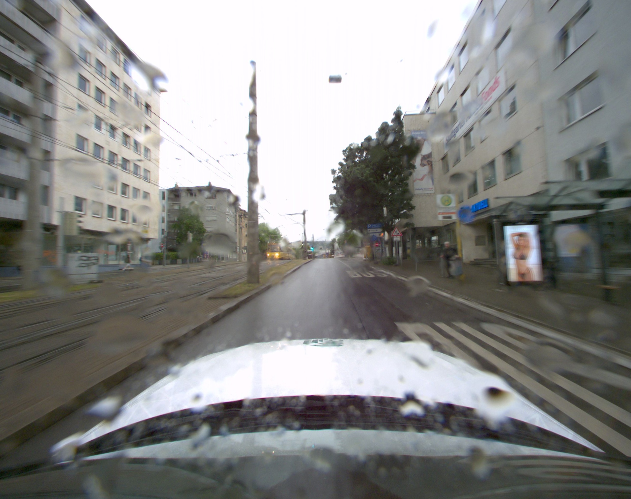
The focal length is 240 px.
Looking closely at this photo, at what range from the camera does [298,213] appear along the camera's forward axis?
37953 mm

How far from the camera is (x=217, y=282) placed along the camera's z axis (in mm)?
11260

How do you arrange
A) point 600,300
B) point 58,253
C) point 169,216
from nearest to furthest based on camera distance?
point 600,300, point 58,253, point 169,216

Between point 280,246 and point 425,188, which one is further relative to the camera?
point 280,246

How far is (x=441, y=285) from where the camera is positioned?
813cm

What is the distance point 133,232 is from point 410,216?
2957 cm

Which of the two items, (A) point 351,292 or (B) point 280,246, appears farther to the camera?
(B) point 280,246

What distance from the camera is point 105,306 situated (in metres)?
6.92

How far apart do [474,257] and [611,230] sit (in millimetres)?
8148

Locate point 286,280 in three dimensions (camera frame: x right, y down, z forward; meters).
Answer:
(-1.41, 1.49, 11.76)

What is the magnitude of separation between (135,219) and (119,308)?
31.7 meters

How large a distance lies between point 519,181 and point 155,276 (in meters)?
21.1

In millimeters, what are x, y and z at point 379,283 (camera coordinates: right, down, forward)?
(2647, 1396, 10114)

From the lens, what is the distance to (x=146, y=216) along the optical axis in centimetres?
3010

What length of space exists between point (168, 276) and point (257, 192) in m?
8.76

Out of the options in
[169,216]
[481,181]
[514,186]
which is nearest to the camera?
[514,186]

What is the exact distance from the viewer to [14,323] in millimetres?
5452

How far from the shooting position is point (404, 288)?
8.92 m

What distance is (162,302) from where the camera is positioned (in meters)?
7.10

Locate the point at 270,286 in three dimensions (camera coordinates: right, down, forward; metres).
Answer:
(-1.82, 1.45, 9.89)

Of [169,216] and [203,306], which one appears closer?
[203,306]

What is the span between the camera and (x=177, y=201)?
5753 cm

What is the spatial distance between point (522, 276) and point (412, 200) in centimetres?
1570
